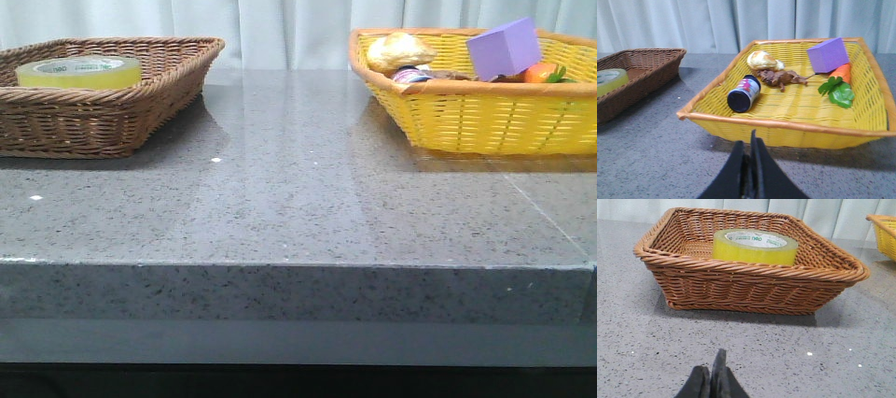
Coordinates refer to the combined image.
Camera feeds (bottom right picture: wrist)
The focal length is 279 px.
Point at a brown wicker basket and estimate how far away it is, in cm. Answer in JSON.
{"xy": [748, 284], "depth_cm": 27.7}
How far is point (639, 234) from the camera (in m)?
0.615
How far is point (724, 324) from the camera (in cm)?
29.3
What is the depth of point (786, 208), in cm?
72.4
